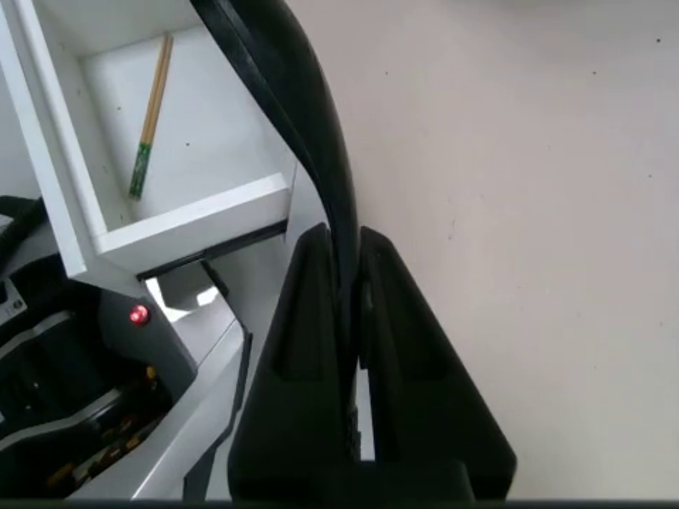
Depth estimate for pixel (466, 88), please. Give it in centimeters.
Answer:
~19.1 cm
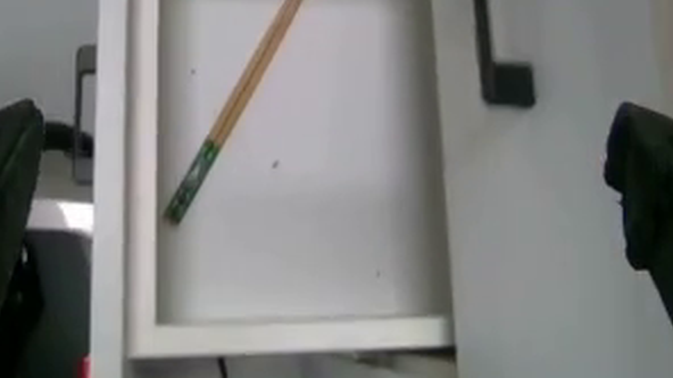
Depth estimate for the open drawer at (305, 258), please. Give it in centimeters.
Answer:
~61.0 cm
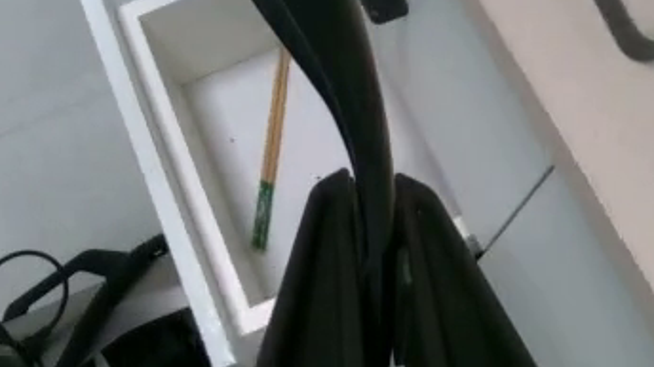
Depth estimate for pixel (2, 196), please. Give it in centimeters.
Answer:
~115.3 cm
